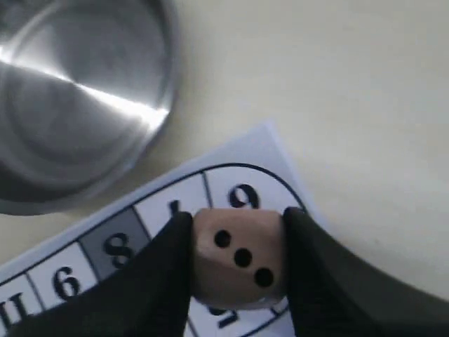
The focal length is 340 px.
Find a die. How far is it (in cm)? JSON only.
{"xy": [239, 242], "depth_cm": 10.5}
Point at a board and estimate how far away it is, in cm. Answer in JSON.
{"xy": [248, 172], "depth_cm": 23.5}
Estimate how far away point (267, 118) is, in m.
0.23
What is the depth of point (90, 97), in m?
0.25
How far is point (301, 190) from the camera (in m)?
0.23
